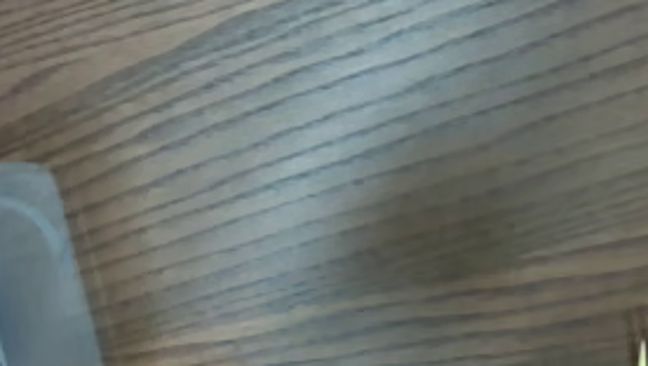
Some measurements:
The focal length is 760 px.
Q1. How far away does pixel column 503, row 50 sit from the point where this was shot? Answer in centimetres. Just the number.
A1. 29.4

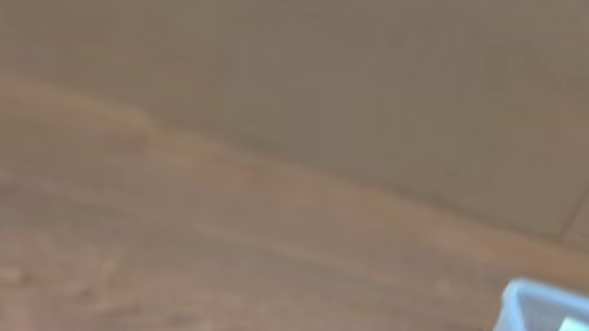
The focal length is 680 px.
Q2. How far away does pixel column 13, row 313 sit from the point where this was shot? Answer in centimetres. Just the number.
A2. 38.9

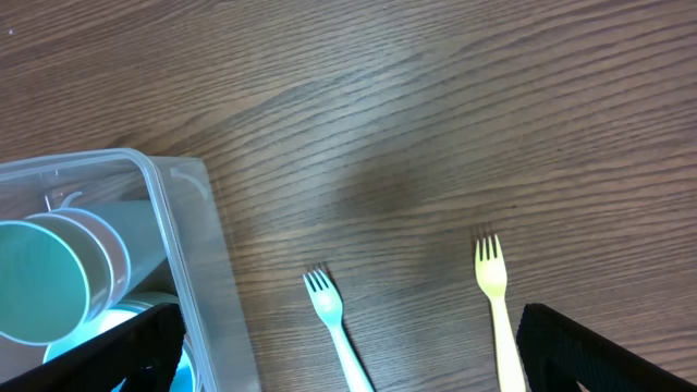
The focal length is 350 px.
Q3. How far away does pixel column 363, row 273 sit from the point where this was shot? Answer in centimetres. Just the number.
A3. 31.5

